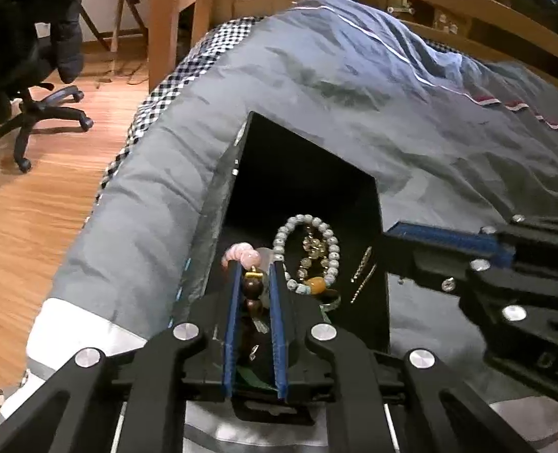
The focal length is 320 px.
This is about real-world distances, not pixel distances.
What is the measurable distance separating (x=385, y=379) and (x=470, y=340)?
21.1 centimetres

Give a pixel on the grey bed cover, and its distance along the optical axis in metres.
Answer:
(363, 88), 0.342 metres

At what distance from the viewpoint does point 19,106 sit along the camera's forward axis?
3.450ft

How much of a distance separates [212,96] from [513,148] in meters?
0.44

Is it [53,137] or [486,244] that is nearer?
[486,244]

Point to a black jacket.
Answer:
(5, 26)

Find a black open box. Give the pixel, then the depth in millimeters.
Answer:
(302, 185), 252 millimeters

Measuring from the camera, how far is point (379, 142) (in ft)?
1.07

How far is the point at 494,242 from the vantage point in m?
0.11

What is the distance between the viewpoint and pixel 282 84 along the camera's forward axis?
1.040 feet

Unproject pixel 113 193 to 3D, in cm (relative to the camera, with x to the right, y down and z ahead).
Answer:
(-12.8, -2.4, 22.0)

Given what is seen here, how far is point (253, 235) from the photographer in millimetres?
239

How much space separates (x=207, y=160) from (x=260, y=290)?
168 mm

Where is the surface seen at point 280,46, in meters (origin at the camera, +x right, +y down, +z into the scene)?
(0.004, -0.212, 0.330)

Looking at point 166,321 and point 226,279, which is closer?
point 226,279

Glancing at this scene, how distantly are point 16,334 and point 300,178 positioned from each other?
3.078 ft

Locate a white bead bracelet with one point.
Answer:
(330, 246)

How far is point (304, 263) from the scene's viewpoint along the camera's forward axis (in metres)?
0.25

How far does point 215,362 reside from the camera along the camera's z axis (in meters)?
0.07

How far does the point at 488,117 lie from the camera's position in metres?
0.41

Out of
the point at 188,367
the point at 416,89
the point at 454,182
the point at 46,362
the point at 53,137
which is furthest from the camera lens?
the point at 53,137
